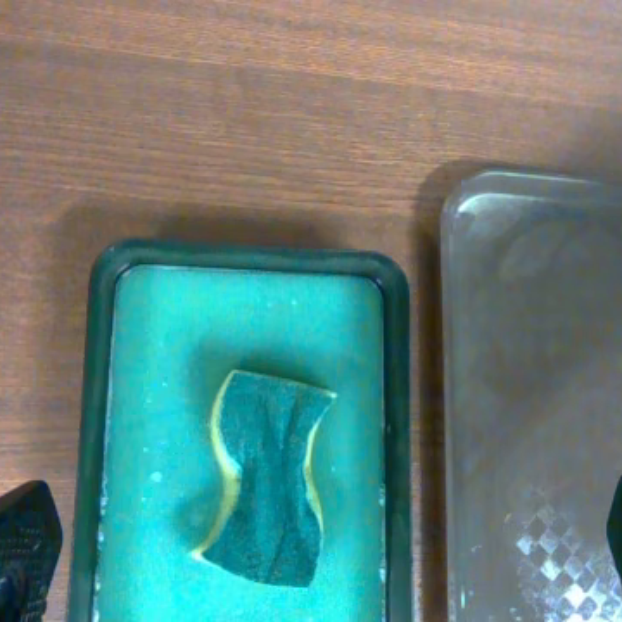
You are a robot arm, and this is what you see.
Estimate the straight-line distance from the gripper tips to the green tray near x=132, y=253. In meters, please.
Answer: ~0.284 m
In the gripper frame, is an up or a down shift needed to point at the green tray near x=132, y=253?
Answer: Down
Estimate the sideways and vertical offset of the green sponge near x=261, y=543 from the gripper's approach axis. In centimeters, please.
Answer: Left by 4.4 cm, down by 18.6 cm
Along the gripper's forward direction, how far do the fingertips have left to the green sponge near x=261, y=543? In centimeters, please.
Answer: ~15.7 cm
